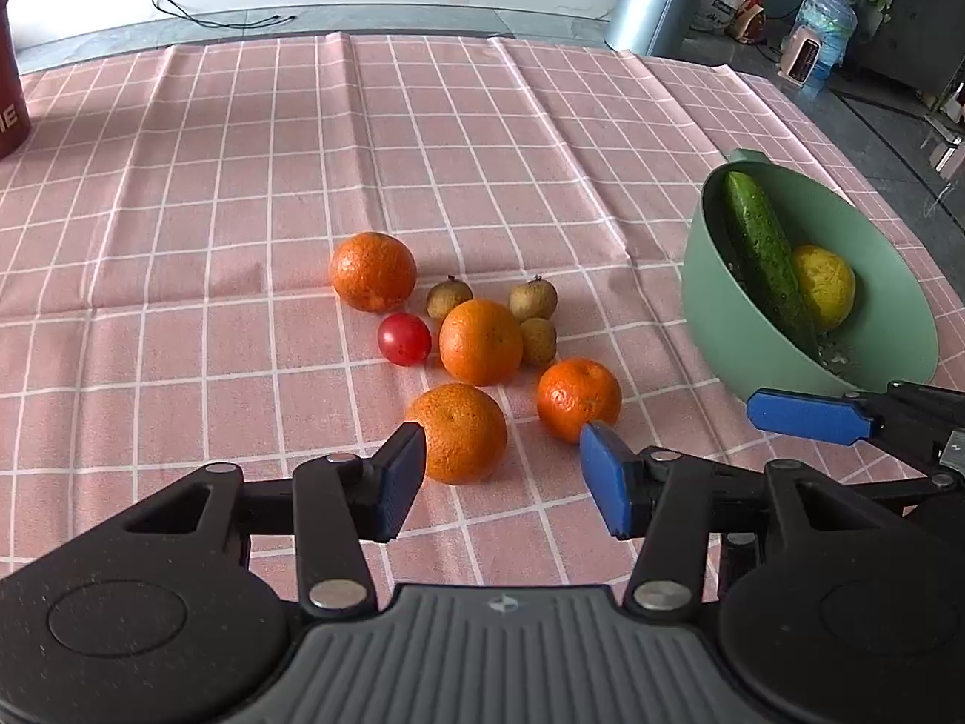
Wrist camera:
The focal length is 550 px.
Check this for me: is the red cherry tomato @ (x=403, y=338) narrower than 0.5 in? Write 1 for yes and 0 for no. 0
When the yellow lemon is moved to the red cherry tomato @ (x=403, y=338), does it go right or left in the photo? Left
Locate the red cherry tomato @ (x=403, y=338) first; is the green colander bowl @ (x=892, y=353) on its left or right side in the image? Right
